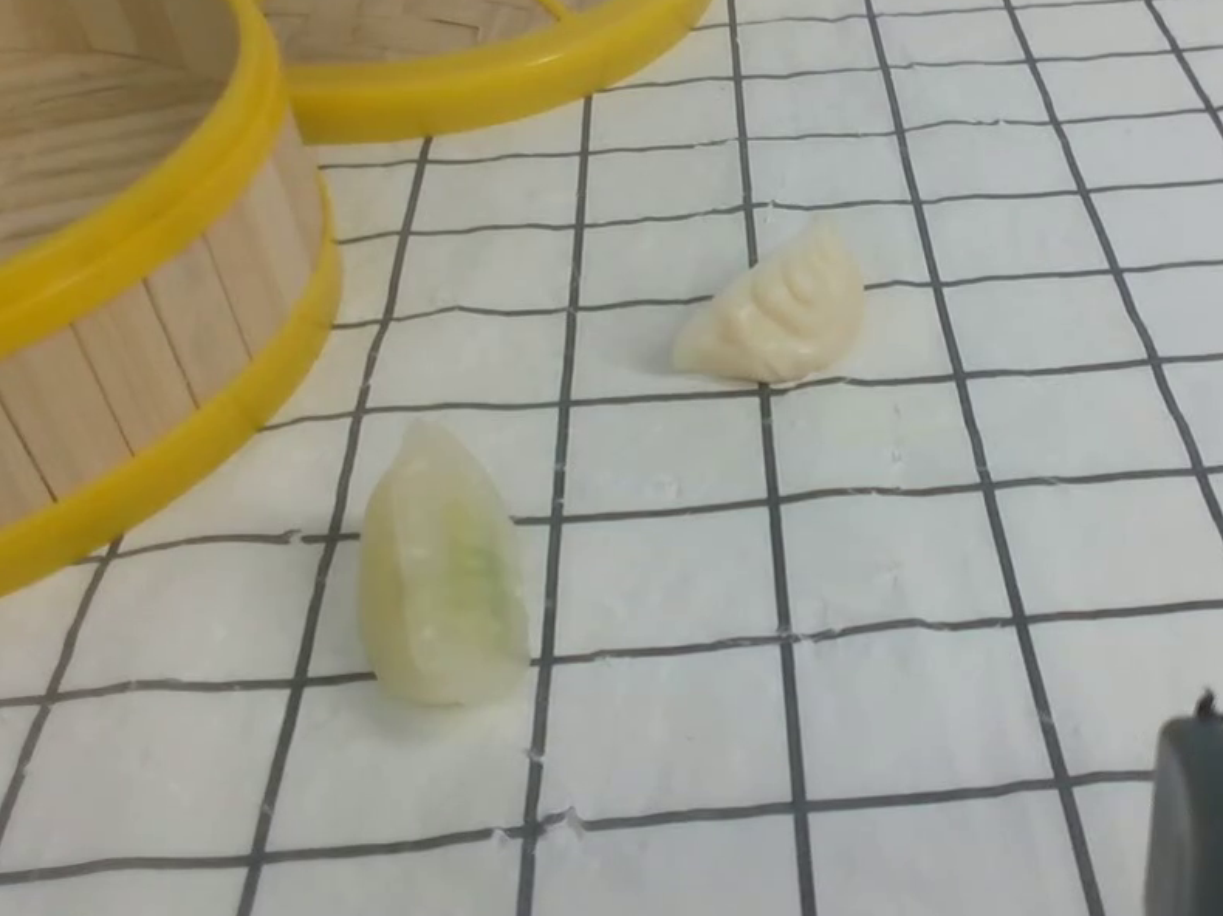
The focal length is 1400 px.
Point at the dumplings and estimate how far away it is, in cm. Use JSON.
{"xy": [441, 571], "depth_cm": 27.6}
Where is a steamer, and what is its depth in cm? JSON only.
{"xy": [59, 268], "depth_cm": 28.2}
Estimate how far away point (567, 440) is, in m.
0.335
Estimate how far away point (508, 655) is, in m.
0.281
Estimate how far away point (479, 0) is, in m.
0.453
